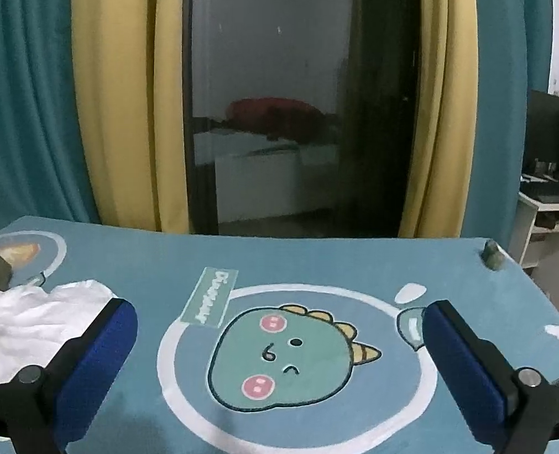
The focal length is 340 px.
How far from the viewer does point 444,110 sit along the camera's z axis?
0.811 m

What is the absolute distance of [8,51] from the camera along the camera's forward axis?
0.494 meters

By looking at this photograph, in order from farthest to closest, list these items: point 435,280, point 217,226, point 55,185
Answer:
1. point 217,226
2. point 55,185
3. point 435,280

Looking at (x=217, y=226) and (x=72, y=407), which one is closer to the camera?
(x=72, y=407)

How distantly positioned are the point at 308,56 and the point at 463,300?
35.16 inches

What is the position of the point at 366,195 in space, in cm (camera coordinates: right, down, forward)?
(33.3, -12.0, 126.9)

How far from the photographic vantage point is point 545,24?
2.936 ft

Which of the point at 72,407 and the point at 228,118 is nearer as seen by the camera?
the point at 72,407

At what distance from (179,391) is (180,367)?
0.038m

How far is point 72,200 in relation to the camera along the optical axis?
703 millimetres

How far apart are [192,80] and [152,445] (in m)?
0.848

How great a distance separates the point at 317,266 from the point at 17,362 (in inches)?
18.97

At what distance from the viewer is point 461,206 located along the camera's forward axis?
881mm

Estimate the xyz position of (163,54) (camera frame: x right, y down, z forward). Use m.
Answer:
(-0.225, -0.331, 0.567)

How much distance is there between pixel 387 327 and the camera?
17.02 inches

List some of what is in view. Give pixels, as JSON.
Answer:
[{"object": "glass door", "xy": [299, 61]}]

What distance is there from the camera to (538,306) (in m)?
0.418

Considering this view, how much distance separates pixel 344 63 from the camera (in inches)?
42.50
